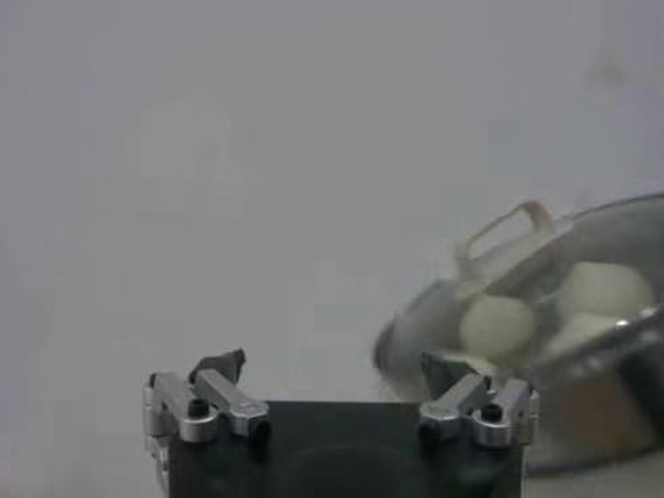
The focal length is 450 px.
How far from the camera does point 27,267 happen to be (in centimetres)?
57.0

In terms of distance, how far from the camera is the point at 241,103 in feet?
1.964

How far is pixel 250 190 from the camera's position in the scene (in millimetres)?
603

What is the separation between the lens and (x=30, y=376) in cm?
57.4

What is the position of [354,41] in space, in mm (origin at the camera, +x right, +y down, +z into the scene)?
(31, -286, 619)

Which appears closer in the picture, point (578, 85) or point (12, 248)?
point (12, 248)

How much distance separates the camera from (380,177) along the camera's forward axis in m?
0.628

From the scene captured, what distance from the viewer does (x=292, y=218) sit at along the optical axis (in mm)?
612

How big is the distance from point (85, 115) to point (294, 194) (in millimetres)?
292

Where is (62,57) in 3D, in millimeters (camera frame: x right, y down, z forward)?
(-353, -250, 569)

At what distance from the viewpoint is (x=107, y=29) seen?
1.889 ft

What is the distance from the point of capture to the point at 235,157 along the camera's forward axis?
0.599m

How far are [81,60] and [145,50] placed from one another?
0.273 feet

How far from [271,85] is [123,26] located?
0.680 feet

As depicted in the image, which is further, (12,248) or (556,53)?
(556,53)

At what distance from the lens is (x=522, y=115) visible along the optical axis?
0.656m

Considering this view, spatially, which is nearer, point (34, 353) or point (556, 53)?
point (34, 353)

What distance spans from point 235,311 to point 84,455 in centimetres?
28.3

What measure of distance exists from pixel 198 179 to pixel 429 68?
1.171 feet

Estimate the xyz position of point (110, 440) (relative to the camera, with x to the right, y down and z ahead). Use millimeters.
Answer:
(-302, 260, 587)

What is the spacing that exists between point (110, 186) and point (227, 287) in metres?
0.205
